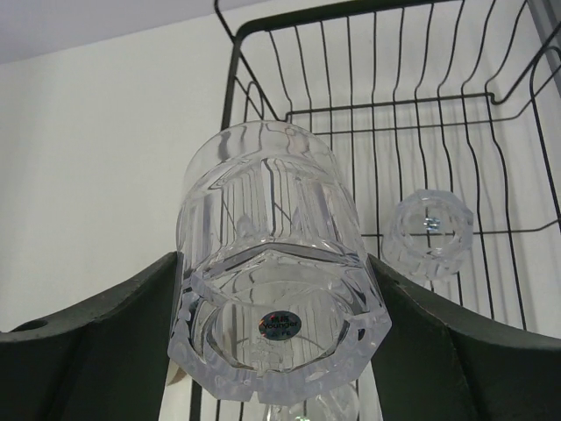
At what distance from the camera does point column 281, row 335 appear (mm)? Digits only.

103

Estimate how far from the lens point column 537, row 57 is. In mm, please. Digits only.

345

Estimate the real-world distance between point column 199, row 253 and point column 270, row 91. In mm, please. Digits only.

442

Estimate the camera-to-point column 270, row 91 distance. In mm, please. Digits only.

499

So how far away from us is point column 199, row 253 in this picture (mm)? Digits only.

99

